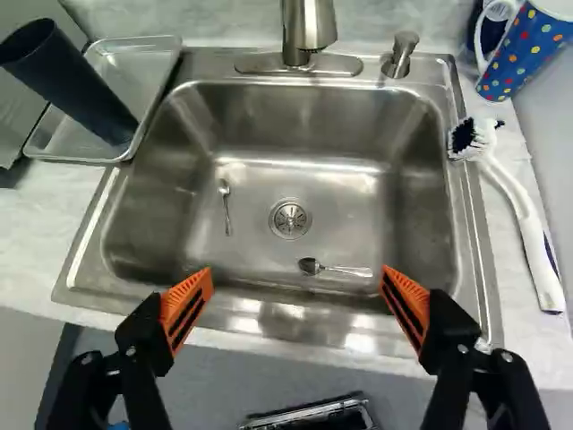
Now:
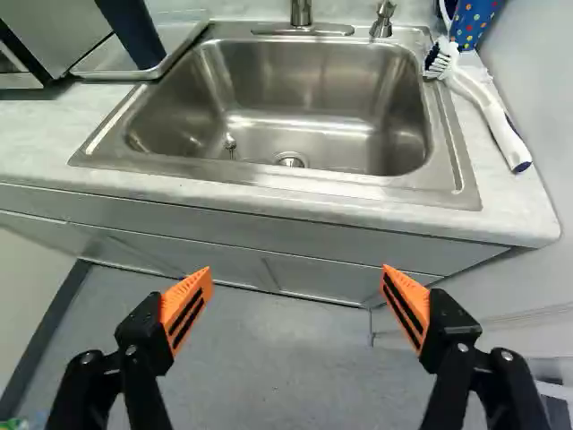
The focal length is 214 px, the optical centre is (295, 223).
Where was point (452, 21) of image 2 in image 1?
[488, 65]
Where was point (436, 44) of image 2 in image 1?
[470, 121]
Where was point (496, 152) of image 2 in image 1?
[527, 280]
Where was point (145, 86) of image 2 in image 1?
[118, 170]
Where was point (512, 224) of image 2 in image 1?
hidden
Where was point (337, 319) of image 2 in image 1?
hidden
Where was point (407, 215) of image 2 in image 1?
hidden
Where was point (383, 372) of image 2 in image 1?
[386, 378]
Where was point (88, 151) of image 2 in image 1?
[70, 282]
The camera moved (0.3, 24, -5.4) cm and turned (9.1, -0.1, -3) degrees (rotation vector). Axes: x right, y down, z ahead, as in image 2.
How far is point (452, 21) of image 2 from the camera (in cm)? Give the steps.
Match in image 1: (488, 65)
Lens distortion: too large to triangulate
Estimated depth ≈ 43.2 cm
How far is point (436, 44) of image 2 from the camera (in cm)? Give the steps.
Match in image 1: (470, 121)
Lens distortion: too large to triangulate
Estimated depth ≈ 37.3 cm
